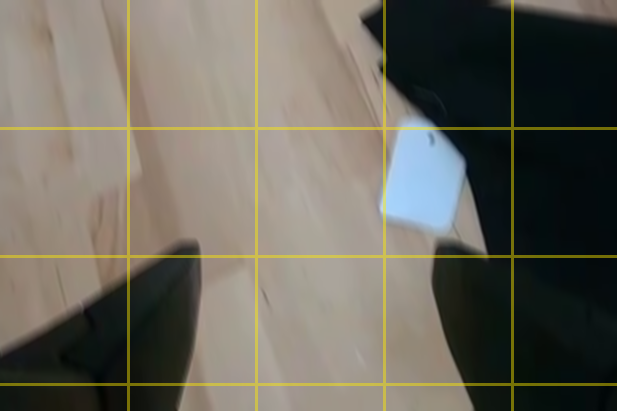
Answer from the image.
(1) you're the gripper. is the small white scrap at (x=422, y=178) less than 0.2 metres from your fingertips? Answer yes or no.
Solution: Yes
